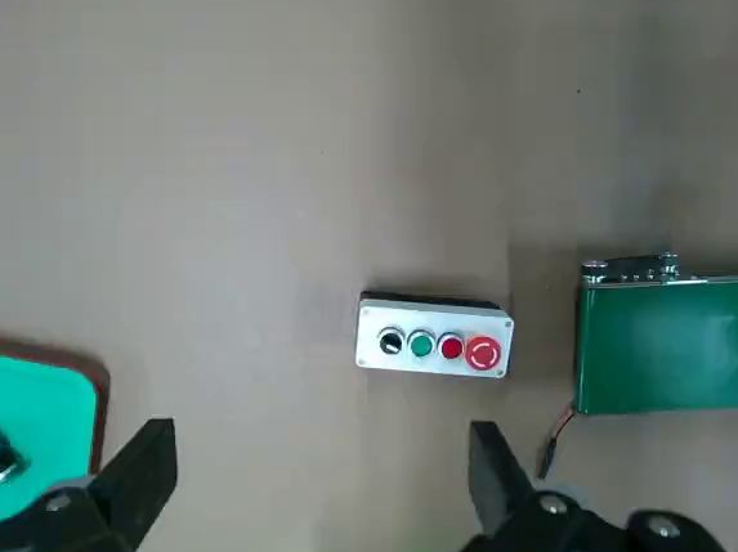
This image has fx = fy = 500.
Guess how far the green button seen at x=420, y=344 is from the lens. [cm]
It's about 54.3 cm away.
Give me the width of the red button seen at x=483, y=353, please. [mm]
It's about 36 mm across.
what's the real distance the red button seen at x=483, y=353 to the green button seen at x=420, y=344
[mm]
I get 68 mm.
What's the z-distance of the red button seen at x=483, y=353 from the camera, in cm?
Its depth is about 53.6 cm.
